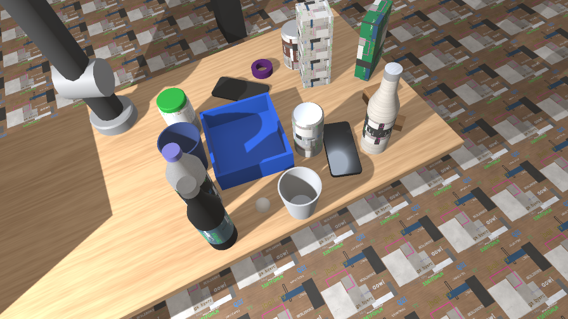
Depth check: is the point at (x=120, y=285) in front of the bin near (x=246, y=141) from the camera's point of view? Answer yes or no.
yes
Depth estimate for the cup near (x=300, y=191), please. Roughly is fine.
71 cm
So which is further, the point at (x=334, y=34) or the box near (x=314, y=42)?
the point at (x=334, y=34)
